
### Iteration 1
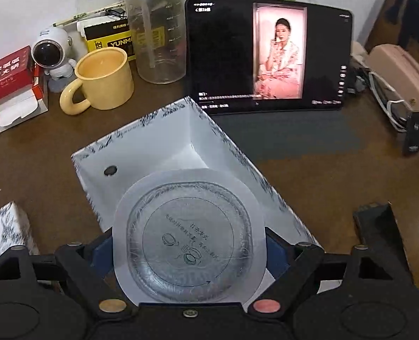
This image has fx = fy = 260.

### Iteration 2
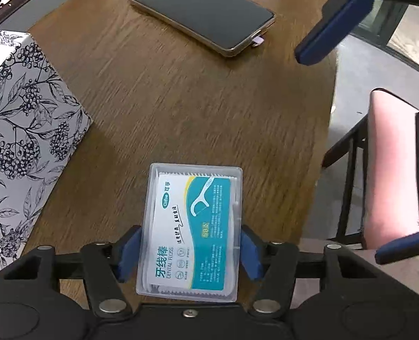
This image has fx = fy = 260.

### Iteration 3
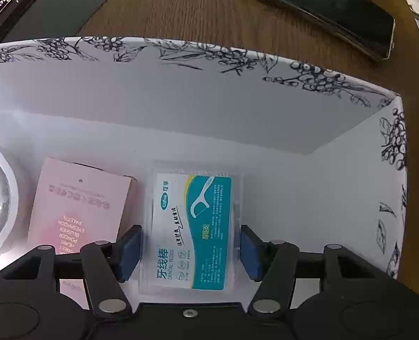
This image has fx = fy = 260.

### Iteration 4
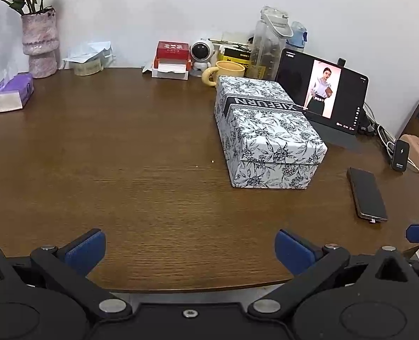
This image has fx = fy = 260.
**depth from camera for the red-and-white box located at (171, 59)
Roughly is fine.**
78 centimetres.

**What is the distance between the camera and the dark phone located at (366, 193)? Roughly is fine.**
50 centimetres.

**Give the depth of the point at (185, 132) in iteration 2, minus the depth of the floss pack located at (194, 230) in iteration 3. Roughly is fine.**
6 centimetres.

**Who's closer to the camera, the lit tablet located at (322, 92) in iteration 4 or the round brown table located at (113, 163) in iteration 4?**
The round brown table.

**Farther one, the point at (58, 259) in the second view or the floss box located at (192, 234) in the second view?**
The floss box located at (192, 234) in the second view.

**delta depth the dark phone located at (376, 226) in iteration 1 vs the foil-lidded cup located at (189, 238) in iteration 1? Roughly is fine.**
20 centimetres.

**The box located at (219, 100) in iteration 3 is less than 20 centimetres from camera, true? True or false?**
True.

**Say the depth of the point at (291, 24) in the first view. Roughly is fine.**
35 centimetres.

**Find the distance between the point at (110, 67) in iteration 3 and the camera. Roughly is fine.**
9 centimetres.

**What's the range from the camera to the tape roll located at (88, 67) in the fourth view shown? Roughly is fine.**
76 centimetres.

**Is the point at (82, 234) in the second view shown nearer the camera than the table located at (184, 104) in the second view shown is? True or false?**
True.

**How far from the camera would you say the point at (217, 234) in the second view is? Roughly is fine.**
12 centimetres.

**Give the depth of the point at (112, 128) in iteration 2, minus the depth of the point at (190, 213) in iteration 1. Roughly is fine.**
6 centimetres.

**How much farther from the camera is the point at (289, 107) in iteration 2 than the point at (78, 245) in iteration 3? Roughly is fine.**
6 centimetres.

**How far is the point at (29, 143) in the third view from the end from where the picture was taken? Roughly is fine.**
14 centimetres.

